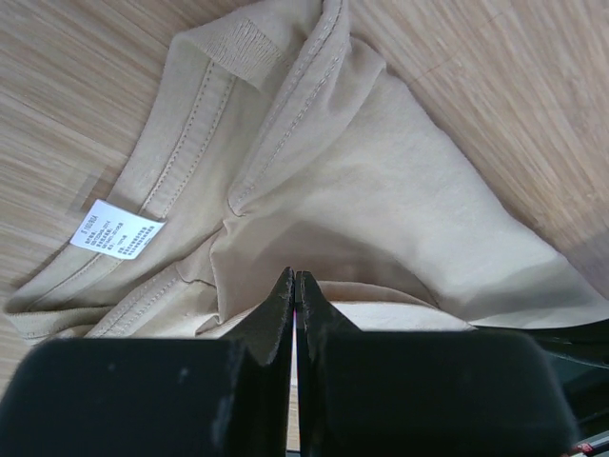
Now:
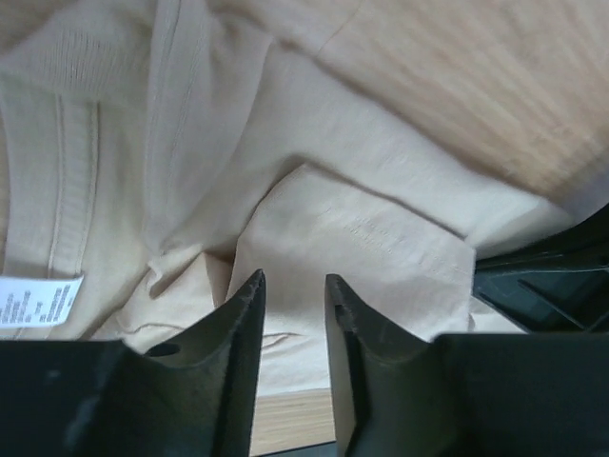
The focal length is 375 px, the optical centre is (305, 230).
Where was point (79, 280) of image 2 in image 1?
[161, 224]
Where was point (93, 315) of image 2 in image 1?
[158, 259]
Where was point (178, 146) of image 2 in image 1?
[293, 129]
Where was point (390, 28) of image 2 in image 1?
[475, 76]
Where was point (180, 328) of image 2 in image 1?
[223, 291]
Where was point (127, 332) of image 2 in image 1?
[183, 281]
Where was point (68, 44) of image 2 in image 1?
[241, 33]
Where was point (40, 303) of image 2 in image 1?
[125, 235]
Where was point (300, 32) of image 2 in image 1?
[404, 63]
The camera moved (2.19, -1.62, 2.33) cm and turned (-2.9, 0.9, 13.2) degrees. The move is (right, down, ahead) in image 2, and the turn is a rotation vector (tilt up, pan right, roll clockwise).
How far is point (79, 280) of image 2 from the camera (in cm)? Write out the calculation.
Match in image 1: (161, 224)
Lens distortion: small
Without the rotation = (161, 224) rotated by (2.9, -0.9, -13.2) degrees = (155, 239)
Parallax in x = 155 − 79 = 76 px
Pixels from centre = 155 − 305 = -150 px
Depth = (focal length × move right − pixels from centre × move ahead) / parallax = (375 × 2.19 − (-150) × 2.33) / 76 = (821.25 − (-349.5)) / 76 = 1170.75 / 76 = 15.4 cm
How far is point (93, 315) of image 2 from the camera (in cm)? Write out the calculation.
Match in image 1: (158, 259)
Lens distortion: small
Without the rotation = (158, 259) rotated by (2.9, -0.9, -13.2) degrees = (160, 274)
Parallax in x = 160 − 93 = 67 px
Pixels from centre = 160 − 305 = -145 px
Depth = (focal length × move right − pixels from centre × move ahead) / parallax = (375 × 2.19 − (-145) × 2.33) / 67 = (821.25 − (-337.85)) / 67 = 1159.1 / 67 = 17.3 cm
